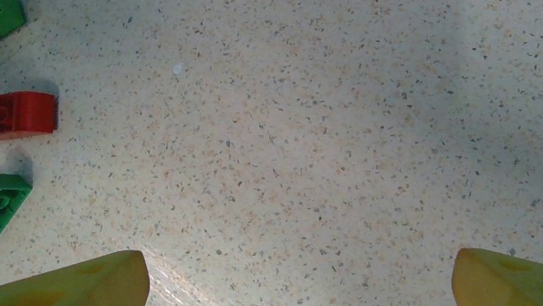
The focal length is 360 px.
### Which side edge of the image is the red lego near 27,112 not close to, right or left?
right

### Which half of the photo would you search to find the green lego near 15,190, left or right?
left

